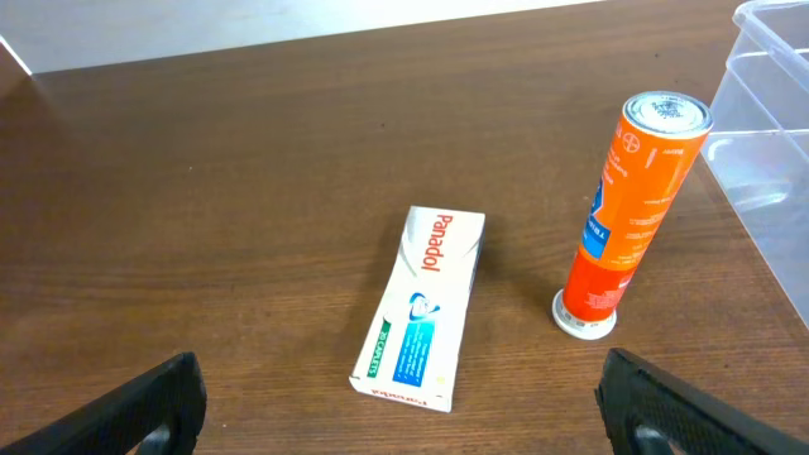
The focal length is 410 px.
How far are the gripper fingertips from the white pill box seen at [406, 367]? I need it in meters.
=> approx. 0.113 meters
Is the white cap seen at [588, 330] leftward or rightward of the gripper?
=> right
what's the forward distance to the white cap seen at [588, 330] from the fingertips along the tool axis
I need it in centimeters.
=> approx. 10.8 centimeters
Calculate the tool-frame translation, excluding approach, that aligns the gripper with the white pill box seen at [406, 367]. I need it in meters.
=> right 0.001 meters, down 0.079 meters
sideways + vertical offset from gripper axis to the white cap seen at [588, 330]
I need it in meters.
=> right 0.102 meters, down 0.078 meters
